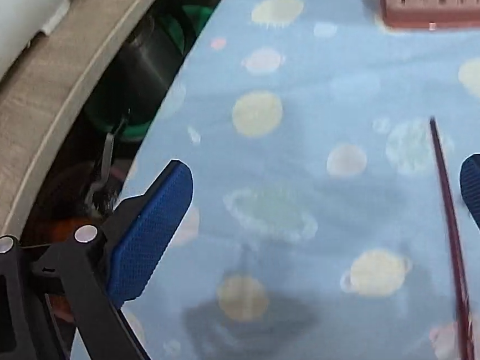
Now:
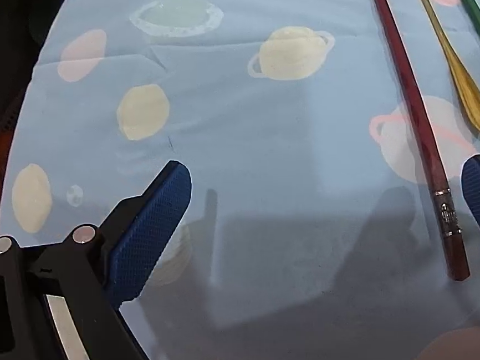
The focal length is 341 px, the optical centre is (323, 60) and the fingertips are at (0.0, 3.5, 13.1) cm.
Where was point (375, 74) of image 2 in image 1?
[439, 295]
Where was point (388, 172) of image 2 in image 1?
out of view
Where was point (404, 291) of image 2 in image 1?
out of view
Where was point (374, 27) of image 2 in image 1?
[444, 255]
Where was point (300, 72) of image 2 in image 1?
[383, 290]
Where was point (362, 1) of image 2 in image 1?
[438, 230]
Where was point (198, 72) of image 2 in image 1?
[295, 276]
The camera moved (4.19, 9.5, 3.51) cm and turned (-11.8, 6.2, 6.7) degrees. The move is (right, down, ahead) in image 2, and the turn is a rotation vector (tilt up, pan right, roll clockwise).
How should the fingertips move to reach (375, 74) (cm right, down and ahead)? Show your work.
In image 1: (439, 295)
Lens distortion: too large to triangulate
Depth ~ 16.5 cm
Right of the camera = (x - centre x) * depth / focal length = (375 - 323) * 16.5 / 341 = 2.5 cm
Down from the camera = (y - centre y) * depth / focal length = (74 - 60) * 16.5 / 341 = 0.7 cm
From the fingertips = (right, down, depth) - fingertips = (2.5, 0.7, 16.5) - (0.0, 3.5, 13.1) = (2.5, -2.8, 3.4) cm
Between the fingers? no
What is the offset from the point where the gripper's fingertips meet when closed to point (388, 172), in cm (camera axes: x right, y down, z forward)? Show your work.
In image 1: out of view, so can't triangulate
Depth ~ 14.0 cm
Right of the camera ~ 2.8 cm
Down from the camera ~ 4.8 cm
From the fingertips = (right, down, depth) - fingertips = (2.8, 4.8, 14.0) - (0.0, 3.5, 13.1) = (2.8, 1.3, 0.9) cm
Between the fingers? maybe
